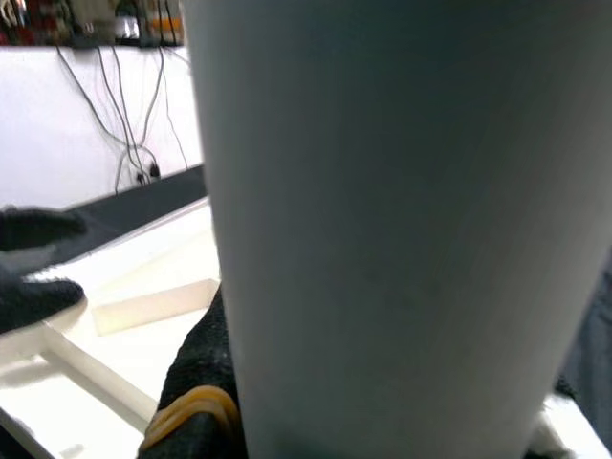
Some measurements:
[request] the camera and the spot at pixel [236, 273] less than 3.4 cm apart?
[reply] No
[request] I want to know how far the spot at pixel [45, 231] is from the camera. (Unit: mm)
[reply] 234 mm
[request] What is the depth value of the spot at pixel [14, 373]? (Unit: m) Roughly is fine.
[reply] 0.25 m
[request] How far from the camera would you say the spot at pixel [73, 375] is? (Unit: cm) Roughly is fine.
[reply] 27 cm
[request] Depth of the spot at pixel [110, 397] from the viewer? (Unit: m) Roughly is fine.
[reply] 0.25 m
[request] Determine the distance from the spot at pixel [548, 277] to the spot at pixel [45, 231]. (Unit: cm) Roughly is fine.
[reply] 27 cm
